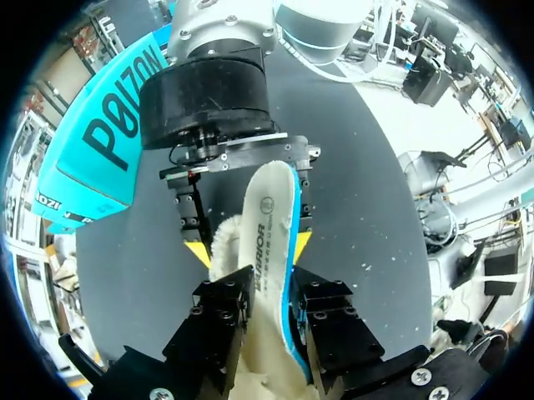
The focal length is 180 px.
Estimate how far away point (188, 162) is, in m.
0.13
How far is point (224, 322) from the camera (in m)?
0.06
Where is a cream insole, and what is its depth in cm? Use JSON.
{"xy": [269, 242], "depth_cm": 11.6}
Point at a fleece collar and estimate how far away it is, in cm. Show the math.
Pixel: (223, 250)
Edge pixels: (210, 246), (238, 248)
Span in pixels = √((238 - 210)² + (248 - 246)²) = 28 px
True span ≈ 2.4 cm
Depth = focal length × true span / span in pixels = 180 × 2.4 / 28 = 15.4 cm
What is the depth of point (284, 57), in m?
0.29
